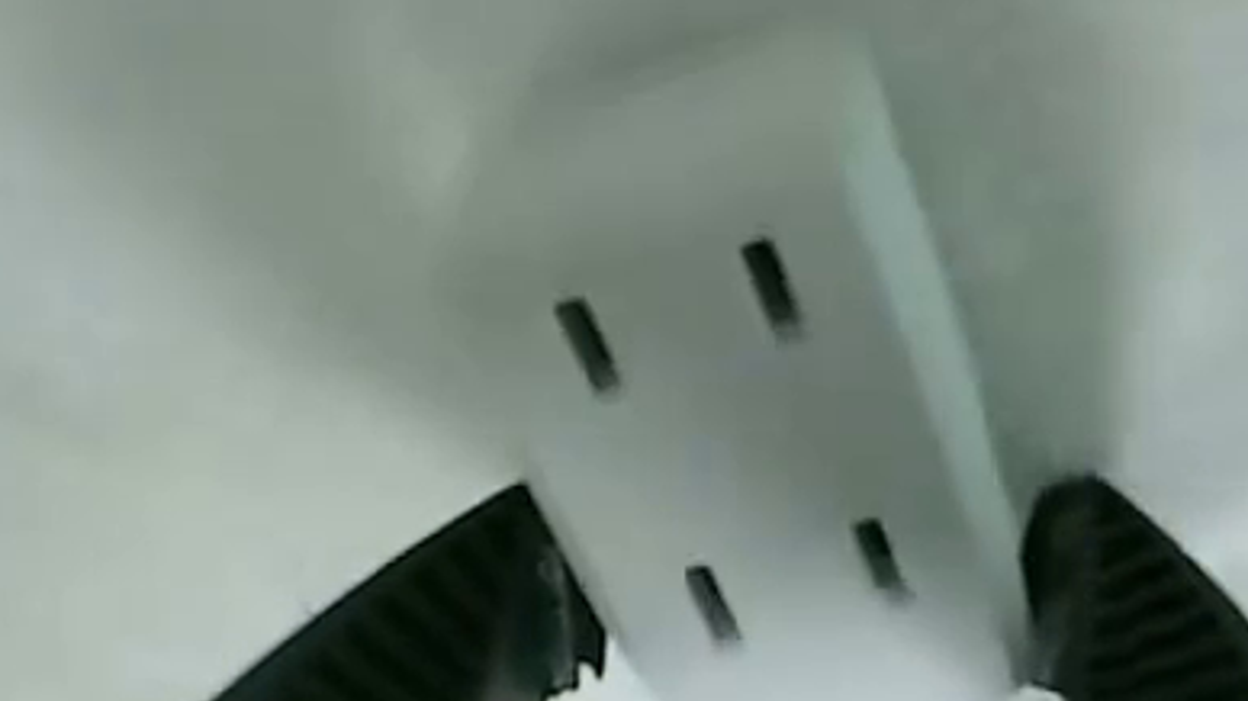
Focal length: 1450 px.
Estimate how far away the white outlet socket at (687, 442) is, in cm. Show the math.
Real size ≈ 3.4 cm
Edges: (534, 494), (970, 348)
Size in pixels = √((970 - 534)² + (494 - 348)²) = 460 px
Depth = focal length × real size / size in pixels = 1450 × 3.4 / 460 = 10.7 cm
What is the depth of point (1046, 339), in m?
0.107
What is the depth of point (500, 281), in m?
0.100
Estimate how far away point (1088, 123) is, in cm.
9.8
